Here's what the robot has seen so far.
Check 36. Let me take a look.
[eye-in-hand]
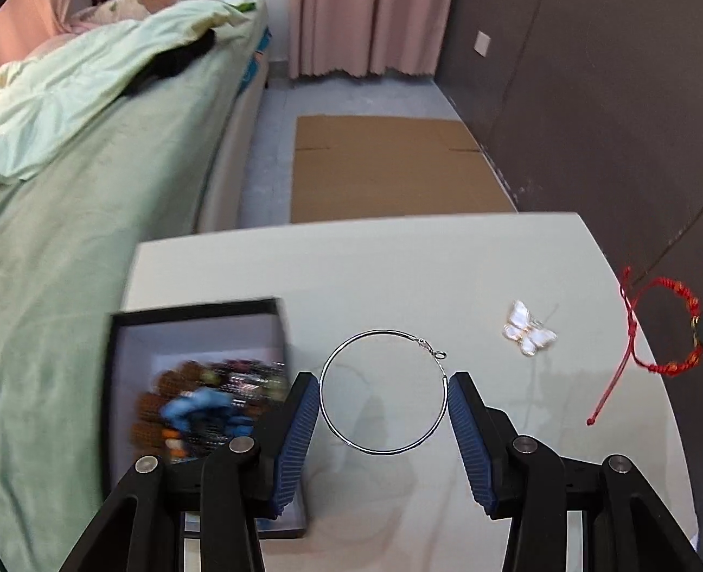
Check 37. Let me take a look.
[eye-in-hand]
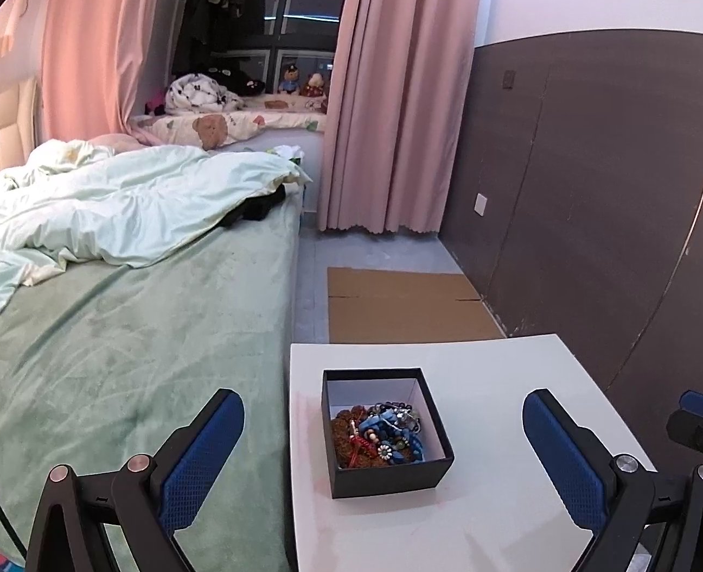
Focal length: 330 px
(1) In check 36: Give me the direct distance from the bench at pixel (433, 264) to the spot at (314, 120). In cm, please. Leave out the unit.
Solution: 113.2
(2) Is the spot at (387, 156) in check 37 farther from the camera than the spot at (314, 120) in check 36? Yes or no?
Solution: yes
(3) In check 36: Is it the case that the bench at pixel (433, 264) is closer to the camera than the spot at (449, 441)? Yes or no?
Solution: no
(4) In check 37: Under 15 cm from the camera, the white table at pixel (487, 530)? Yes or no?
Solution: no
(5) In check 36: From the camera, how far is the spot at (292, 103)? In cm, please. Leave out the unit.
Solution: 125.2
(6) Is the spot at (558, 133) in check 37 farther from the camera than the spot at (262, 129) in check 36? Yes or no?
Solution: no
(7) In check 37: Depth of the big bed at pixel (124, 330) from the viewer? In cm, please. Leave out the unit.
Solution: 41.1
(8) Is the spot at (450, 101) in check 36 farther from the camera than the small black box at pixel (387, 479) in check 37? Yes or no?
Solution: yes
